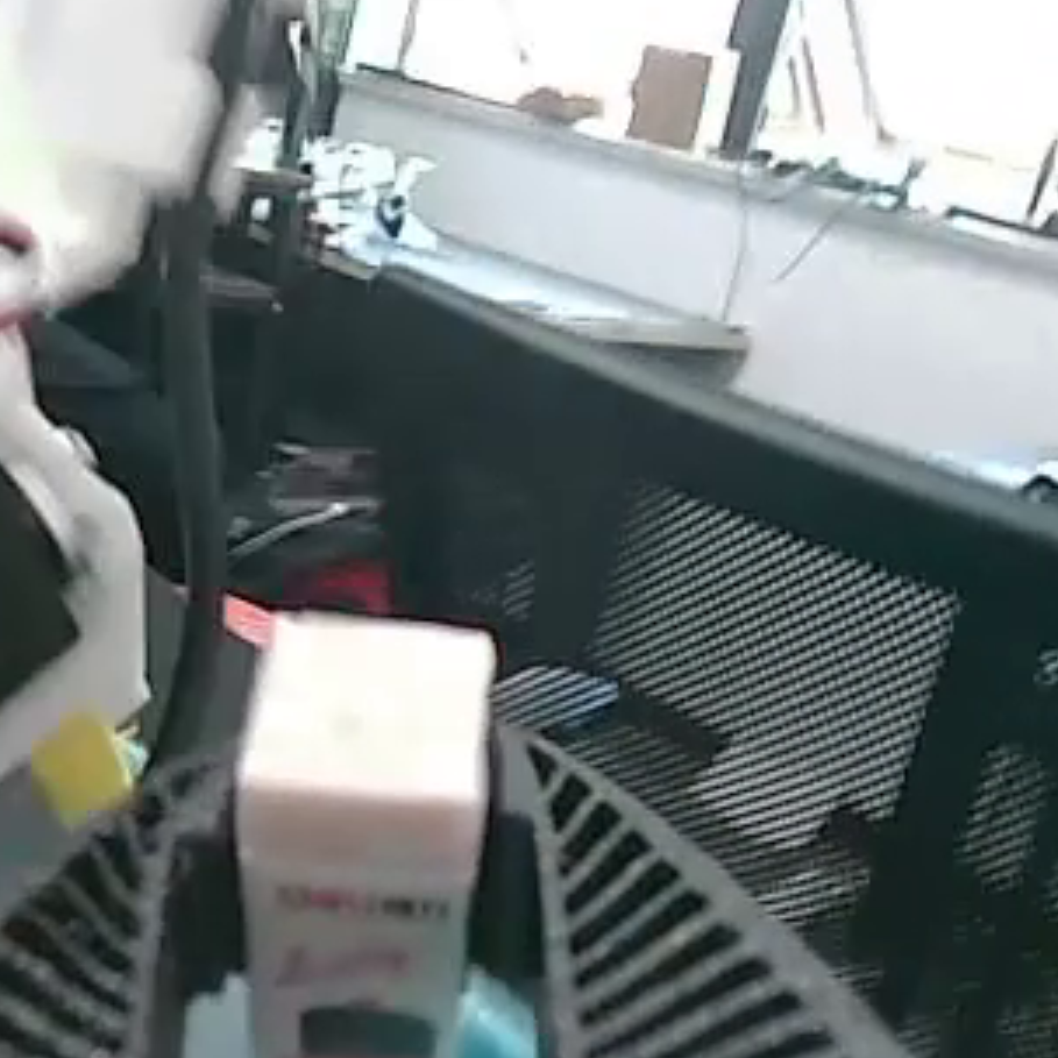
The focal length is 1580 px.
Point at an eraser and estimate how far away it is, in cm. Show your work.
Pixel: (361, 885)
Endpoints: (243, 919), (465, 944)
Apparent size = sqrt((465 - 243)^2 + (944 - 919)^2) = 223 px
Actual size: about 1.8 cm
Depth = focal length * actual size / apparent size = 1580 * 1.8 / 223 = 12.8 cm
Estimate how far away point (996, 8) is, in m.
2.386
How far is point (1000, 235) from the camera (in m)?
2.438
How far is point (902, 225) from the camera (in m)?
2.550
